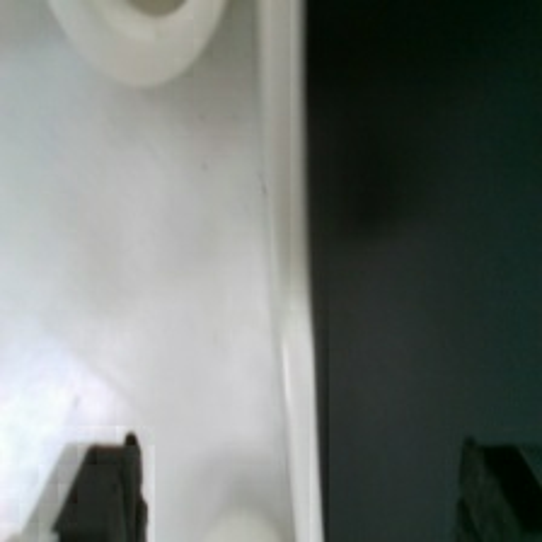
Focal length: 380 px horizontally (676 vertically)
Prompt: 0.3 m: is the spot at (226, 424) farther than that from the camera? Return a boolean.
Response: False

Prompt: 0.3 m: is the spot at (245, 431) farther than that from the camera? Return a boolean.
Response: False

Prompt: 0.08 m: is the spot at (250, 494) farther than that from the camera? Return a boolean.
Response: True

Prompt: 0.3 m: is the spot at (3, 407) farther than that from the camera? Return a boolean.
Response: False

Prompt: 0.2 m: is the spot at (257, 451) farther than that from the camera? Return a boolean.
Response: False

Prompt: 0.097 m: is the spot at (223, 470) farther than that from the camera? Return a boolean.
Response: True

